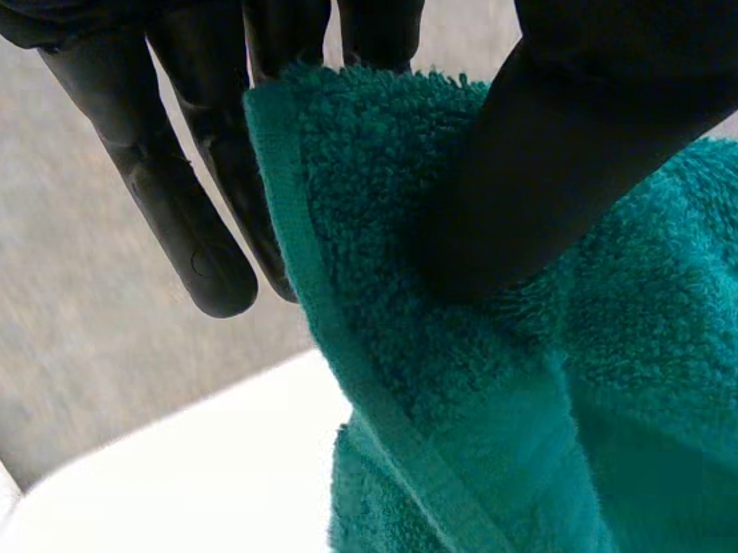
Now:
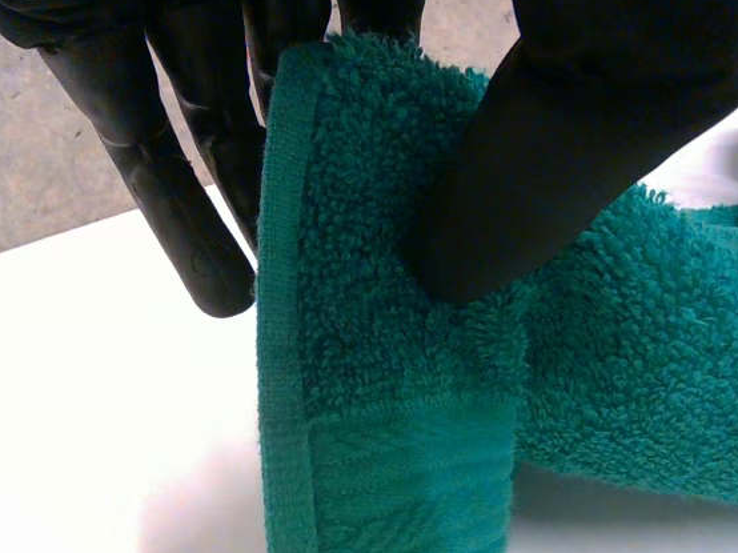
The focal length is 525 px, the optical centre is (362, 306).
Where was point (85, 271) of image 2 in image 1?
[279, 427]
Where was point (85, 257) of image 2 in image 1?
[274, 411]
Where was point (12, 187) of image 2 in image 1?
[205, 347]
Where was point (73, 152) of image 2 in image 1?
[253, 312]
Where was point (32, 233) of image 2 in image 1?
[220, 385]
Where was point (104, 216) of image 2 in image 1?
[277, 363]
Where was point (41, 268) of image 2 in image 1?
[238, 423]
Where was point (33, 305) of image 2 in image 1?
[244, 467]
